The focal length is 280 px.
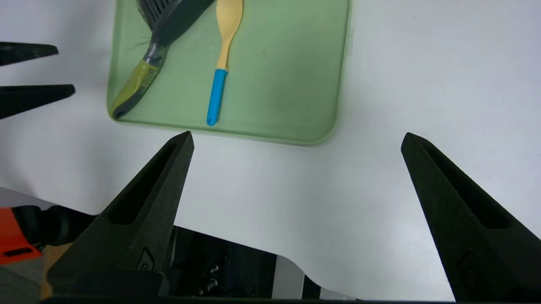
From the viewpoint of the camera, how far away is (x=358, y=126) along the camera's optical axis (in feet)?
1.028

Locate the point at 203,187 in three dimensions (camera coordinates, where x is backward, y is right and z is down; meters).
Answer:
(-0.392, -0.098, 0.048)

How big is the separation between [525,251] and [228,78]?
35.6cm

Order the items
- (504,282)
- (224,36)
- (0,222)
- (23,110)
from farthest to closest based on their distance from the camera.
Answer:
1. (0,222)
2. (224,36)
3. (23,110)
4. (504,282)

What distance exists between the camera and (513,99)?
26.1 cm

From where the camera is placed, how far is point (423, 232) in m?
0.288

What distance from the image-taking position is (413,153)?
0.109m

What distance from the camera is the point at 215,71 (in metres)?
0.367

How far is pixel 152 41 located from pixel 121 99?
3.96 inches

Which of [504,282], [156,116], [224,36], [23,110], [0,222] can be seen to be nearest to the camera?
[504,282]

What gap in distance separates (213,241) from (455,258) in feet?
1.424

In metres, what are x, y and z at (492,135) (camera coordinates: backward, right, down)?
(-0.267, 0.215, -0.018)

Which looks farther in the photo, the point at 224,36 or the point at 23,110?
the point at 224,36

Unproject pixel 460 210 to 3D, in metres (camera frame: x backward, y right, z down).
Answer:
(-0.078, 0.054, 0.016)

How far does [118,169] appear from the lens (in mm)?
456

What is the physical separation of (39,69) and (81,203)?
28.6 cm

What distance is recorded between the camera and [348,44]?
1.045ft

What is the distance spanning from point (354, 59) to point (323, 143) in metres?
0.103

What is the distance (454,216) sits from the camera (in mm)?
81

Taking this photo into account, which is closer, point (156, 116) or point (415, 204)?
point (415, 204)

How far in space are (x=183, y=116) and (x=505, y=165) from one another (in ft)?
1.277

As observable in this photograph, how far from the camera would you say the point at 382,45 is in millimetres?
305

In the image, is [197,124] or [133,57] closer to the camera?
[197,124]
